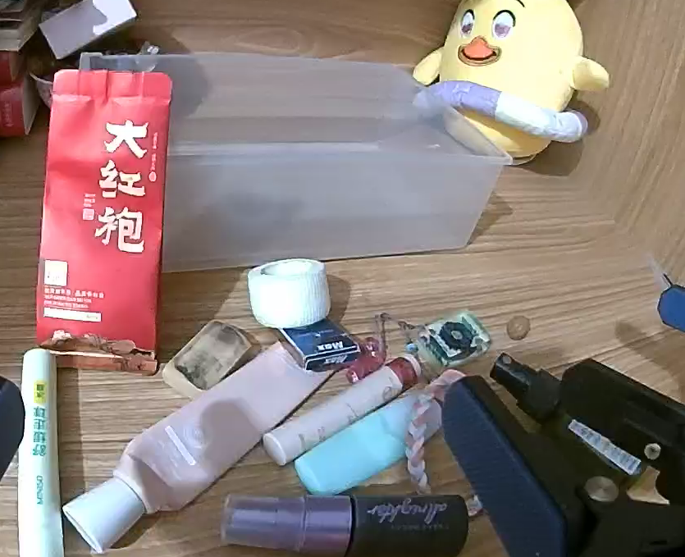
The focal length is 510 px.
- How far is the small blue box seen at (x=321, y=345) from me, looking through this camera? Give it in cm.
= 22.6
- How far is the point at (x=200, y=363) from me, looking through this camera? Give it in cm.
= 21.3
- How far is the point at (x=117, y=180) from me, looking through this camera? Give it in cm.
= 19.3
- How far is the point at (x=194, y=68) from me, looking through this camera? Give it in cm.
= 33.2
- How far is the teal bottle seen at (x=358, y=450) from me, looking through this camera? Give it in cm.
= 19.7
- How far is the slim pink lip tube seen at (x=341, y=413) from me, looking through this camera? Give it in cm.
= 20.9
